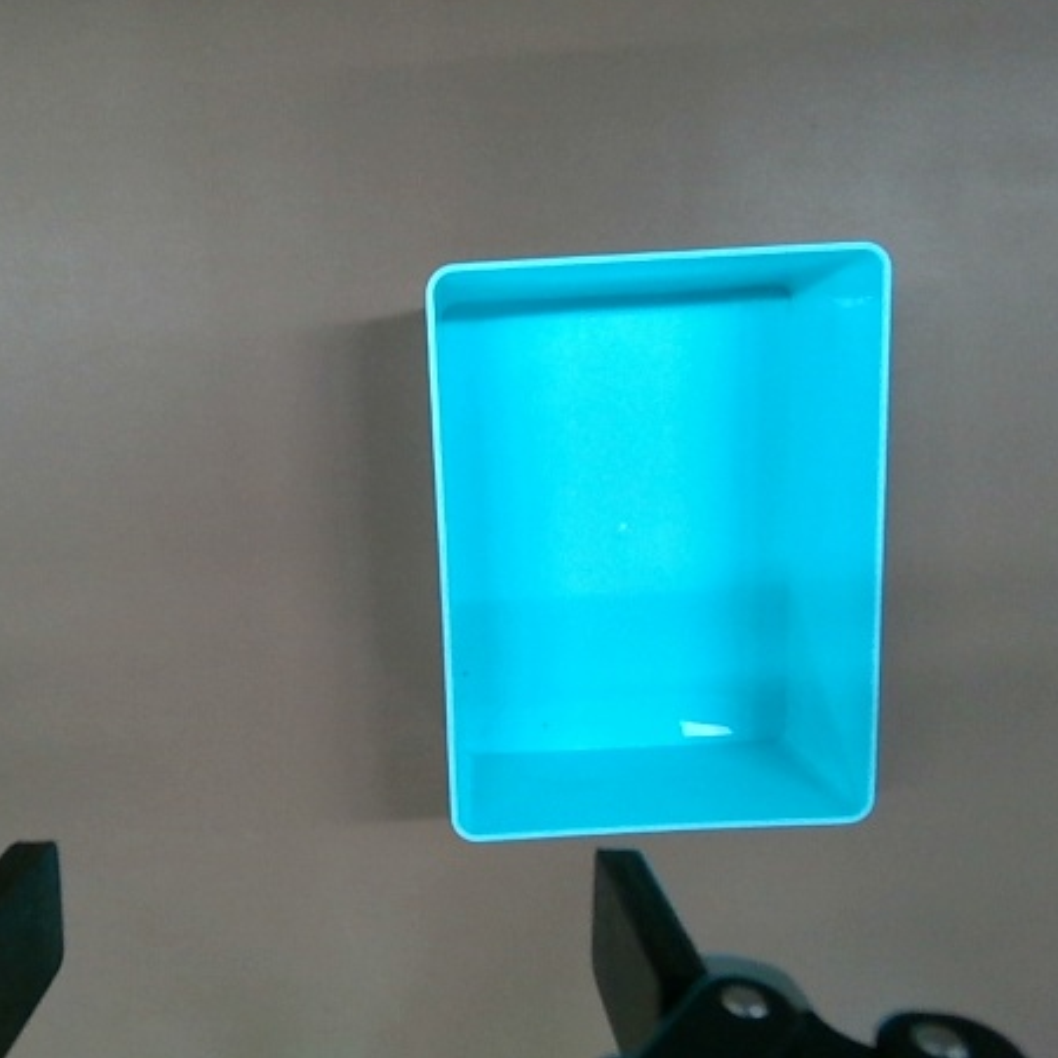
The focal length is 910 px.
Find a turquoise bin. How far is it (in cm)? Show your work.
Pixel: (659, 422)
Edges: (440, 552), (882, 531)
Apparent span = √((882 − 440)² + (552 − 531)²) = 442 px
Physical span ≈ 25.3 cm
Distance from the camera = focal length × physical span ÷ apparent span = 910 × 25.3 ÷ 442 = 52.1 cm
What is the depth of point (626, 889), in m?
0.131
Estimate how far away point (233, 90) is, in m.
0.550
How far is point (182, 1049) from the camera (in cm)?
64.1
